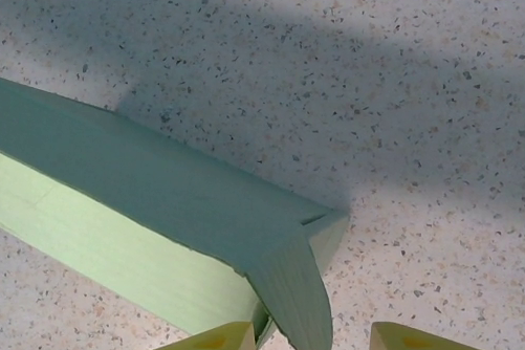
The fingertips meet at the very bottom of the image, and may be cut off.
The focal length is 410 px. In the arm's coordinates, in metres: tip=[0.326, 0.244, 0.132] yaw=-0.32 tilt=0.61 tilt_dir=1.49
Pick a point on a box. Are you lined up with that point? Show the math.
Box: pixel (127, 187)
Going straight down, the gripper lands at: (314, 337)
Error right in the image ~ -0.044 m
Error up in the image ~ 0.036 m
Image right, in the arm's axes = (cos(yaw), sin(yaw)) = (cos(-0.32), sin(-0.32)) = (0.949, -0.315)
Image up, in the arm's axes = (-sin(yaw), cos(yaw)) = (0.315, 0.949)
Move = error right * image right + error up * image up = -0.044 * (0.949, -0.315) + 0.036 * (0.315, 0.949) = (-0.030, 0.048) m
Target = tip + move = (0.326, 0.244) + (-0.030, 0.048) = (0.296, 0.292) m
Length of the move = sqrt((-0.030)**2 + 0.048**2) = 0.057 m
Lined up (within 0.02 m)? 0.057 >= 0.02, so no
